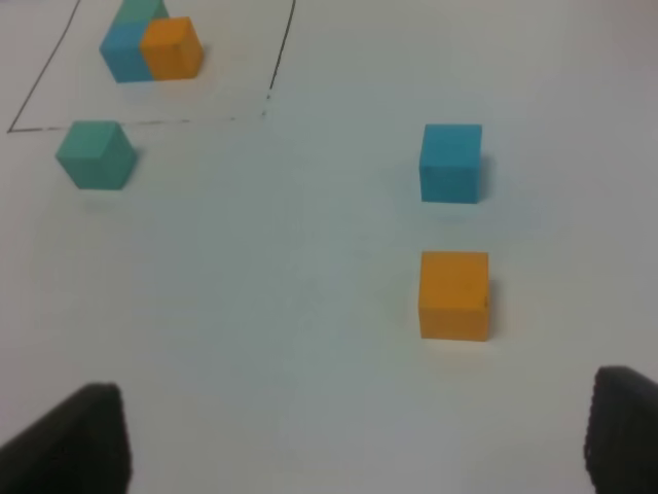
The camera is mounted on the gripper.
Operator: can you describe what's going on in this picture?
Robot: several orange, blue and teal-green cubes sit on a pale surface, with three grouped together at the top left and three others spread out. there are thin dark lines marked near the group. two dark gripper fingers show at the bottom corners, with nothing between them.
Operator: Along the viewing direction, how far away is the loose orange cube at column 452, row 294? In millimetres, please.
Robot: 352mm
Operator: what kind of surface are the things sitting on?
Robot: a smooth, pale whitish surface
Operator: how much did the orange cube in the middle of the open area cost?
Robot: can't tell from a photo
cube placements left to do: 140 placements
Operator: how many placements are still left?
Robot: there are 140 placements left to do.
Operator: The loose teal-green cube at column 96, row 154 further away than point column 352, row 29? Write 1 for yes and 0 for no.
Robot: 0
